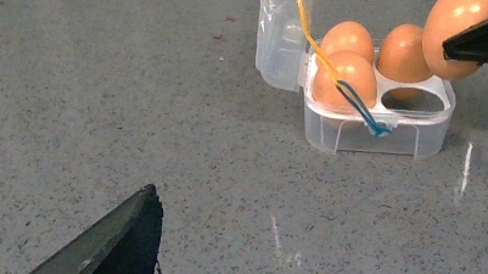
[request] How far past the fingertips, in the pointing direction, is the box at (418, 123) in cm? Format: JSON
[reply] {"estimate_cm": 17.9}
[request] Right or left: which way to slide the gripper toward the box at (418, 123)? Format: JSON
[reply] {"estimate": "right"}
